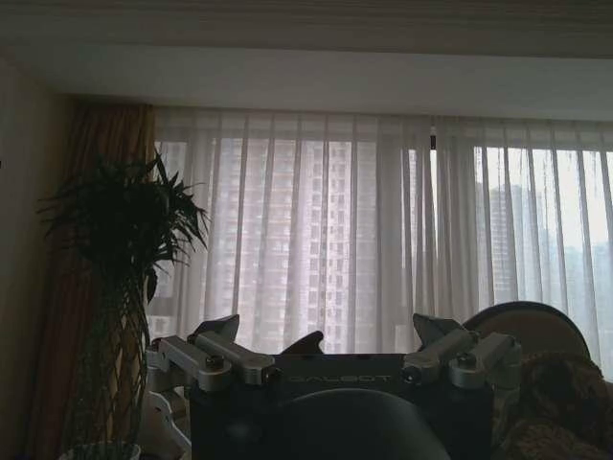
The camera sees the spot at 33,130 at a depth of 85.3 in.
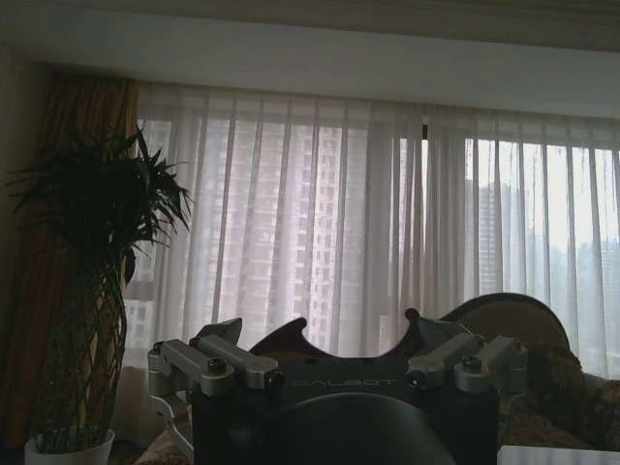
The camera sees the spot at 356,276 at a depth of 98.2 in.
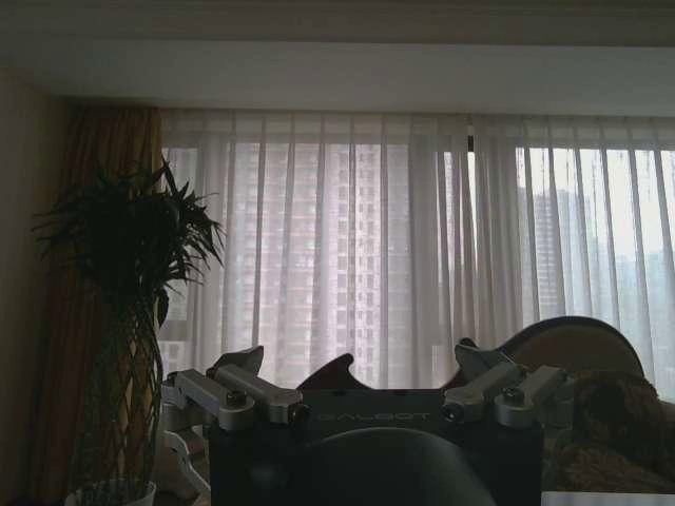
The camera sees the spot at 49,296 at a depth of 91.2 in.
